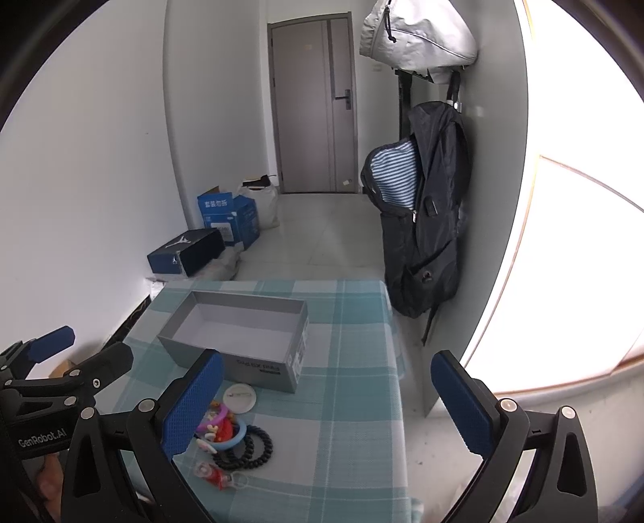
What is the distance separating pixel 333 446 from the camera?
0.208 metres

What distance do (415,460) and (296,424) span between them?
1.601 feet

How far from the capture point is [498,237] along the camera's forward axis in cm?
31.1

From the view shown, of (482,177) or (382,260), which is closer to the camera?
(482,177)

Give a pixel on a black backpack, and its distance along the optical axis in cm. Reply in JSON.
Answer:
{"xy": [426, 209], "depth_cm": 43.3}

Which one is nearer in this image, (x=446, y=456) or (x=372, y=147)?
(x=446, y=456)

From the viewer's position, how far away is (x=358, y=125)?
6.651ft

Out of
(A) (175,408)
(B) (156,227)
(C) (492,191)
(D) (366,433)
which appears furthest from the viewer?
(B) (156,227)

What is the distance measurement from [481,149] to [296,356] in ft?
1.483

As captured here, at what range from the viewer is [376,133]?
2.039 m

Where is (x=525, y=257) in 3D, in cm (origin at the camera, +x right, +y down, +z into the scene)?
(29.4, -3.2, 28.5)

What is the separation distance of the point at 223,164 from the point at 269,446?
1.846m

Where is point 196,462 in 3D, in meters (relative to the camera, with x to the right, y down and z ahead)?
(-0.142, 0.196, 0.182)

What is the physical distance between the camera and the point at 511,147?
240mm

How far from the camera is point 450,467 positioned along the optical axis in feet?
1.492

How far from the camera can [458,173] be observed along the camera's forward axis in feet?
1.285

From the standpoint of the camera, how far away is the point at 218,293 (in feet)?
1.063

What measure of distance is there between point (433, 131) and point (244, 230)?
4.224 feet
